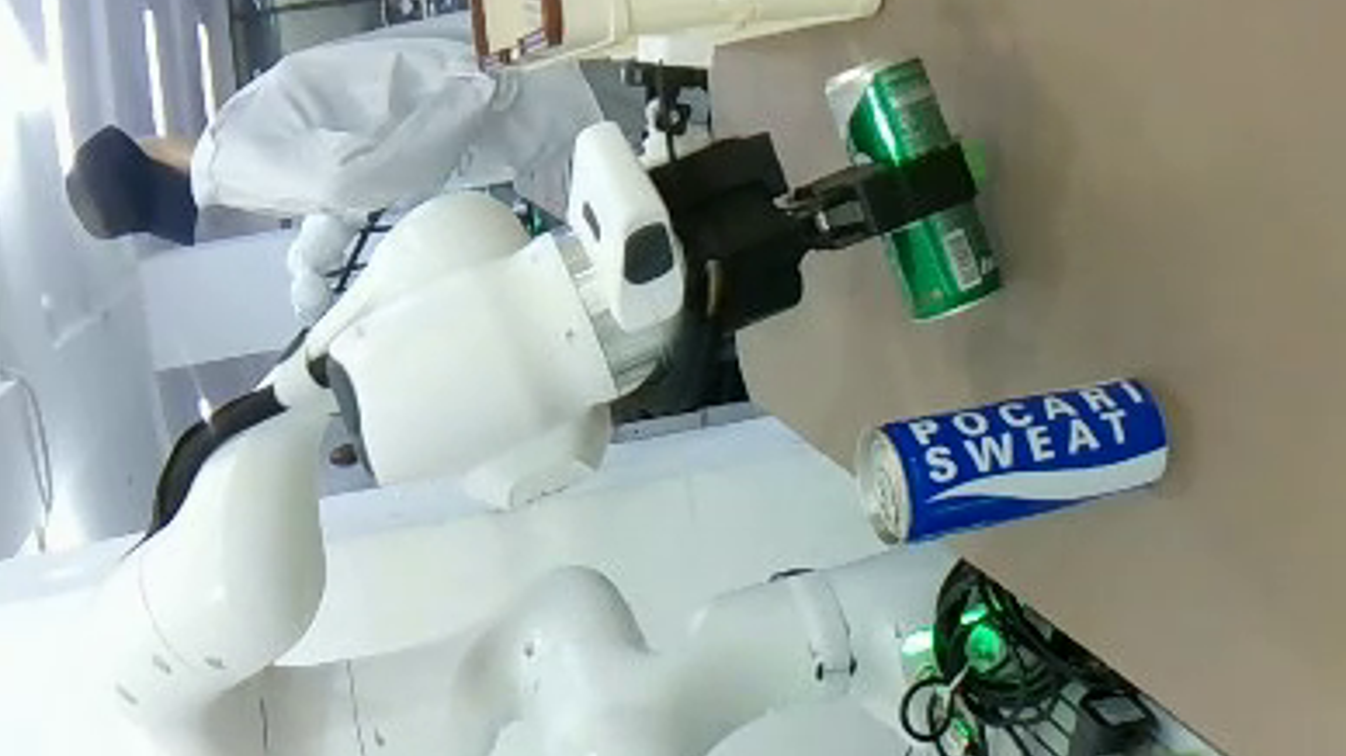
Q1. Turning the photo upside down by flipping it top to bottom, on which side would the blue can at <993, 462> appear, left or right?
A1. right

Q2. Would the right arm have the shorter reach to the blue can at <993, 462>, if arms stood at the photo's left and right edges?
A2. yes

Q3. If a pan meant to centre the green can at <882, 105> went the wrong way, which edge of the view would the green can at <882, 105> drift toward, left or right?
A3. right

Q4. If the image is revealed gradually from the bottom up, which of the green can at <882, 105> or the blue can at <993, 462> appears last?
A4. the green can

